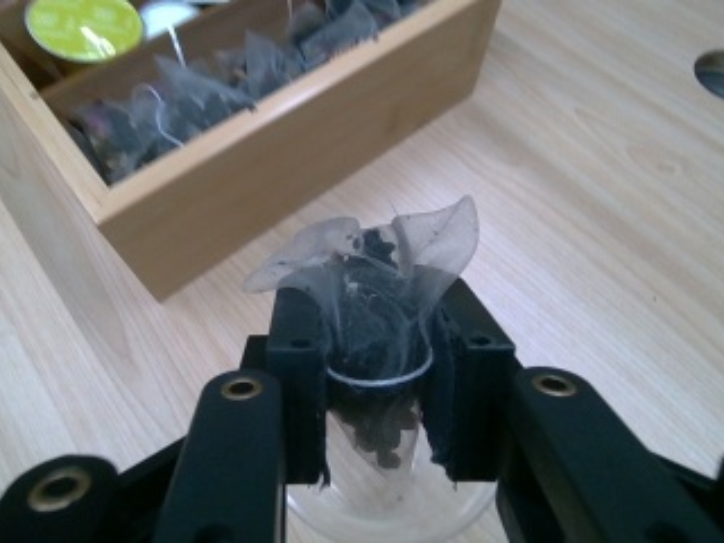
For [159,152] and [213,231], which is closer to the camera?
[159,152]

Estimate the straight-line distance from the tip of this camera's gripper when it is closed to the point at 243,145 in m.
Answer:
0.12

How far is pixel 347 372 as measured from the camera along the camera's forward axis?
93 millimetres

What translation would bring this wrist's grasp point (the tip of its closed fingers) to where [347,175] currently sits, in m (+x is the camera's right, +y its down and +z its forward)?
(-0.009, -0.061, 0.168)

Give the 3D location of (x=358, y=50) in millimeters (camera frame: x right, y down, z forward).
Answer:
(-2, -100, 223)

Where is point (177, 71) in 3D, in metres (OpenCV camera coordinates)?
(-0.088, -0.096, 0.228)

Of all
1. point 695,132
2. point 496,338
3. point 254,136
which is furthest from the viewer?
point 695,132

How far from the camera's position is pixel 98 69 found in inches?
8.52

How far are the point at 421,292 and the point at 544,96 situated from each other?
27.0 cm

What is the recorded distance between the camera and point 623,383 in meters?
0.24

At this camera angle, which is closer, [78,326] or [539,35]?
[78,326]

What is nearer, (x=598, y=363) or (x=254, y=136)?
(x=254, y=136)

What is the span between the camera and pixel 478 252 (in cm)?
26.5

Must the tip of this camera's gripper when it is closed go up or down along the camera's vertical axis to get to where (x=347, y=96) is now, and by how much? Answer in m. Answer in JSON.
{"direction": "up", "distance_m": 0.088}

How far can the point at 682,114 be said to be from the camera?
1.038 ft

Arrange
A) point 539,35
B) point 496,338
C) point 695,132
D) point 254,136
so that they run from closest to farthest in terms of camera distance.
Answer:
point 496,338
point 254,136
point 695,132
point 539,35

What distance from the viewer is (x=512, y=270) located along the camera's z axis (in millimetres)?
261

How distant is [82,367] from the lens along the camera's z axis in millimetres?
226

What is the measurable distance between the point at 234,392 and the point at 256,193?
6.88 inches

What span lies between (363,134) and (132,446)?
19.0 cm

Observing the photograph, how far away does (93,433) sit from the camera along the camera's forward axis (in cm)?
21.4

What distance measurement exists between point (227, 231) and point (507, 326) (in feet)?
0.48

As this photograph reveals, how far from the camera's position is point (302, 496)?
206 millimetres

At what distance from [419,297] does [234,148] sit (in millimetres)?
134

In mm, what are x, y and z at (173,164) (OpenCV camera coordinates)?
(-75, -43, 191)

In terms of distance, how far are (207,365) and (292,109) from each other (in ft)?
0.41

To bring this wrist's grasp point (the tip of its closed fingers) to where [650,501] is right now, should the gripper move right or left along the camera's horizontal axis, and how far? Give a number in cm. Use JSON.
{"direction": "right", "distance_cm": 3.0}
